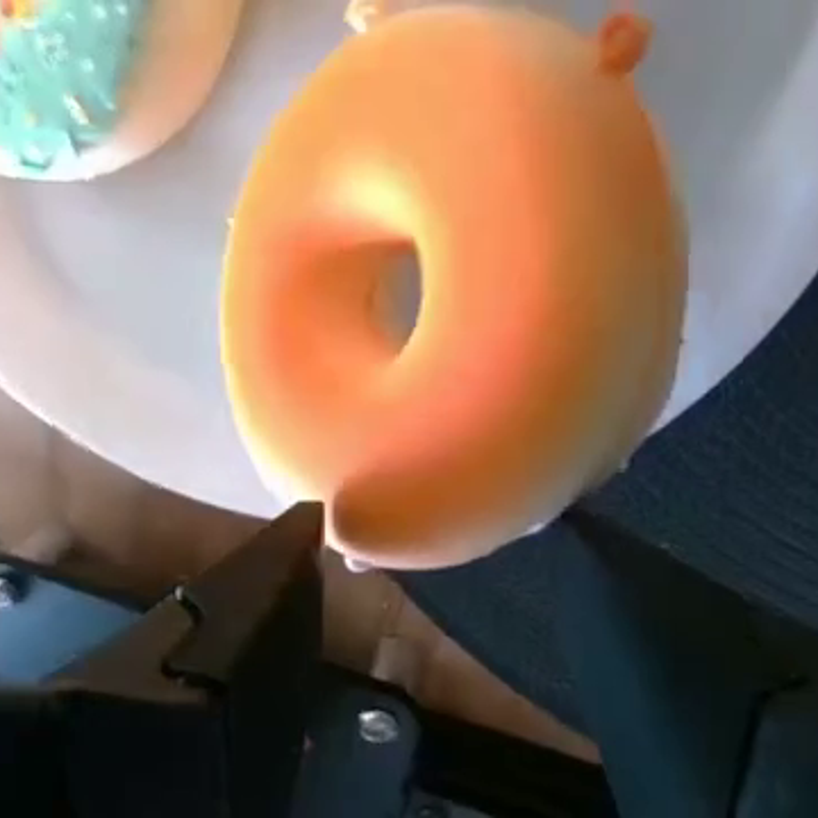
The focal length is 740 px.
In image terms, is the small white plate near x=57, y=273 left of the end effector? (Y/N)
Y

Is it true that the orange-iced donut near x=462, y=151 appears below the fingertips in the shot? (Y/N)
N

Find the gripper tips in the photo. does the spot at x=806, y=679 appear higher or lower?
lower

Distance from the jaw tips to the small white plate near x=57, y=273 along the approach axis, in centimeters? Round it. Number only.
9

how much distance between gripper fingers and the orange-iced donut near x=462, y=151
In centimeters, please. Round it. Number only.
6

